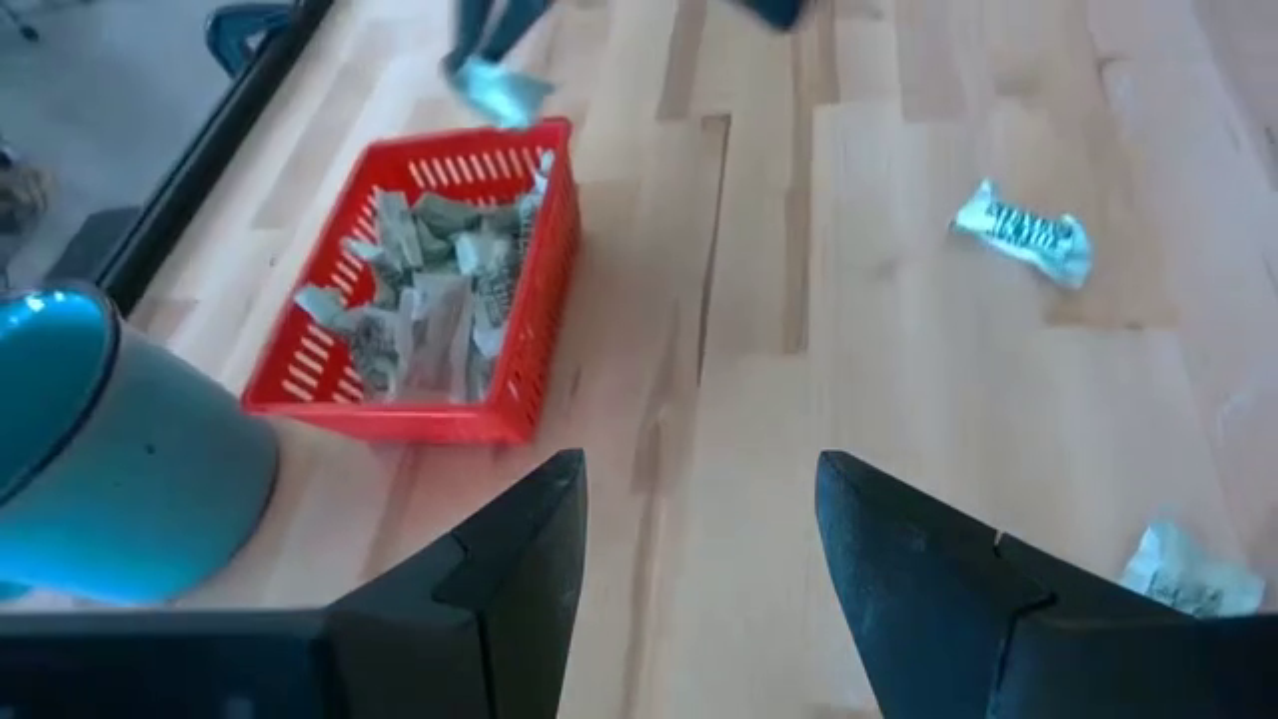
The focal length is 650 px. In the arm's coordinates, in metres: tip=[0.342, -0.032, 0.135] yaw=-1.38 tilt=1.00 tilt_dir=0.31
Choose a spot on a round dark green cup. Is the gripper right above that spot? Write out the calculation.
Round dark green cup: at (100, 460)
Spot straight below the gripper: (751, 653)
Gap right in the picture ≈ -0.212 m
Gap up in the picture ≈ 0.055 m
Picture right, in the arm's axes = (cos(yaw), sin(yaw)) = (cos(-1.38), sin(-1.38)) = (0.190, -0.982)
Picture up, in the arm's axes = (-sin(yaw), cos(yaw)) = (0.982, 0.190)
Move = gap right × picture right + gap up × picture up = -0.212 × (0.190, -0.982) + 0.055 × (0.982, 0.190) = (0.014, 0.219) m
Target = tip + move = (0.342, -0.032) + (0.014, 0.219) = (0.356, 0.187) m
Length of the move = √(0.014² + 0.219²) = 0.219 m
Lined up (within 0.02 m)? 0.219 ≥ 0.02, so no
